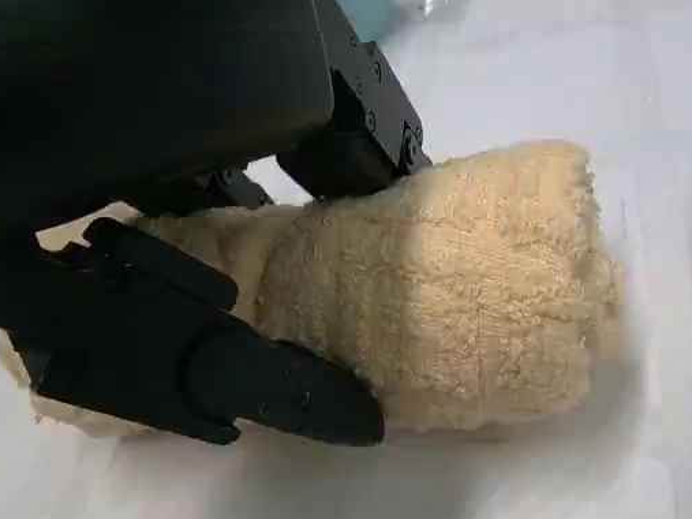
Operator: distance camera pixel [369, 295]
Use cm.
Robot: 11.5 centimeters
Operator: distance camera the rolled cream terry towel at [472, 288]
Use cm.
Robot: 10.8 centimeters
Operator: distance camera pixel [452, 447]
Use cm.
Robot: 13.9 centimeters
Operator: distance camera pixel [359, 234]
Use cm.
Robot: 11.7 centimeters
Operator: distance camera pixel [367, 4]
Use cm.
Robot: 27.9 centimeters
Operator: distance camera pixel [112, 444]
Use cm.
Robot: 18.8 centimeters
